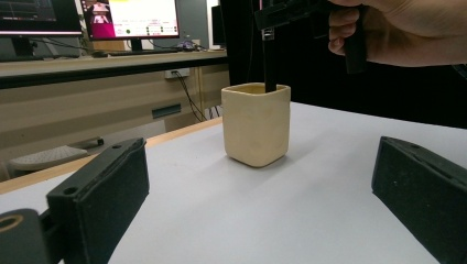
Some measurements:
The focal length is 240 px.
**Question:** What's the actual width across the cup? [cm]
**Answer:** 9.7 cm

